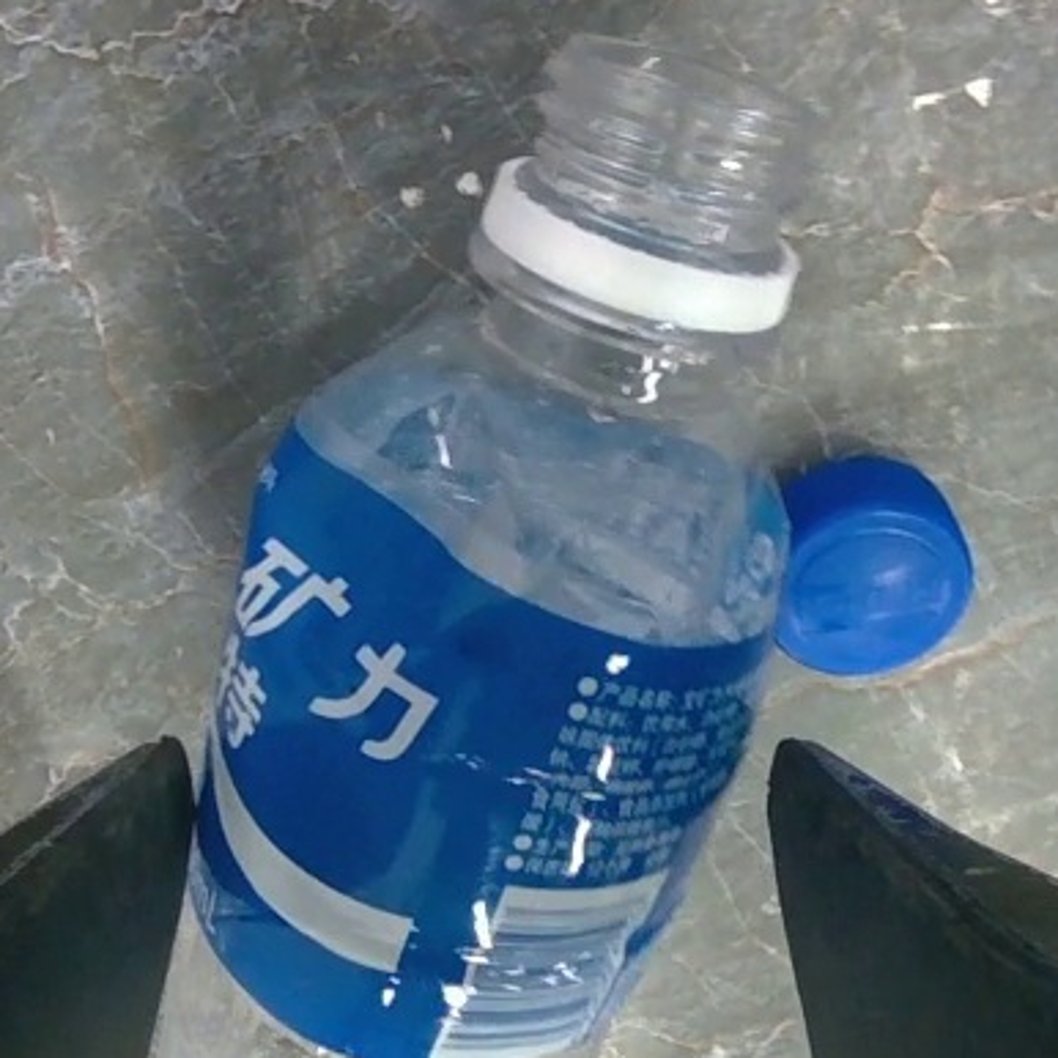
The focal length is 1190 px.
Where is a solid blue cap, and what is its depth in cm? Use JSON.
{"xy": [872, 563], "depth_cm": 16.0}
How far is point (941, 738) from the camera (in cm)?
19.4
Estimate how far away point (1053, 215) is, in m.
0.145
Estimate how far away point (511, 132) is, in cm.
14.1
